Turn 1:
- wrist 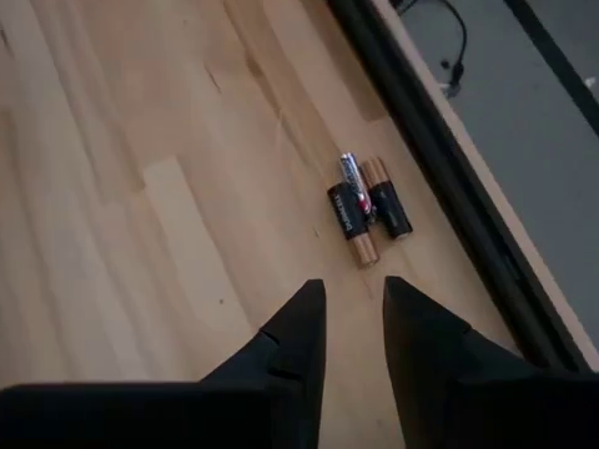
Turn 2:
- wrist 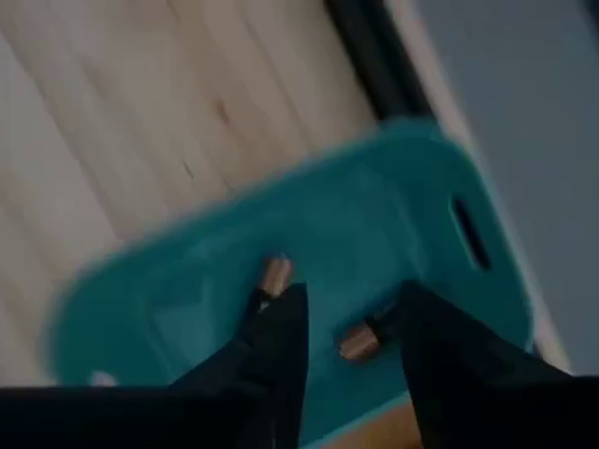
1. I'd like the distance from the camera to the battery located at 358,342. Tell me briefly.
Its depth is about 19.5 cm.
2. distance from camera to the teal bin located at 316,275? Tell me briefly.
Maybe 19.8 cm.
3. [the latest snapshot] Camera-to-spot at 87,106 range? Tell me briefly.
It's 18.3 cm away.
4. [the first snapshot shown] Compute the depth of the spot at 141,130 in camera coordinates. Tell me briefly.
It's 24.6 cm away.
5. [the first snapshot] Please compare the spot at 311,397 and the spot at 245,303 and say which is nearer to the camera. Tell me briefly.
The spot at 311,397 is closer.
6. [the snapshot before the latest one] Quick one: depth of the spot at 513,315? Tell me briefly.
Maybe 22.0 cm.
